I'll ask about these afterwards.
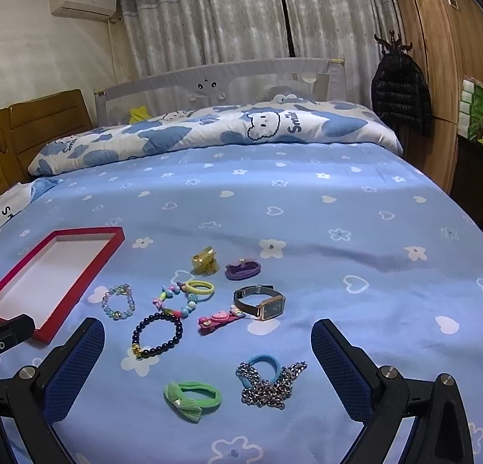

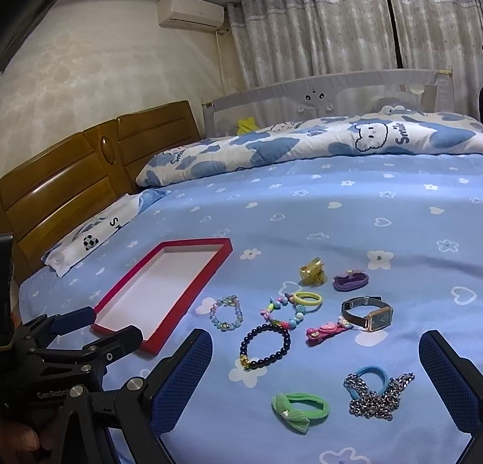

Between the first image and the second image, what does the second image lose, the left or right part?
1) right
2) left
1

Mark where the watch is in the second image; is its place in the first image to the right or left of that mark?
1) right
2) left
2

